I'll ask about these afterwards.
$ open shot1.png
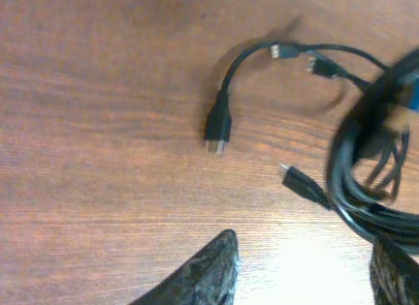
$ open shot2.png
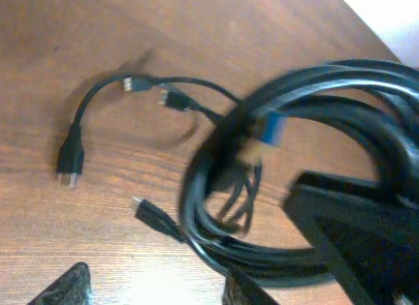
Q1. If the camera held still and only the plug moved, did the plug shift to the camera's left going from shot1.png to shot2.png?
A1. Yes

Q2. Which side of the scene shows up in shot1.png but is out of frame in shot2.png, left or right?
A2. Left

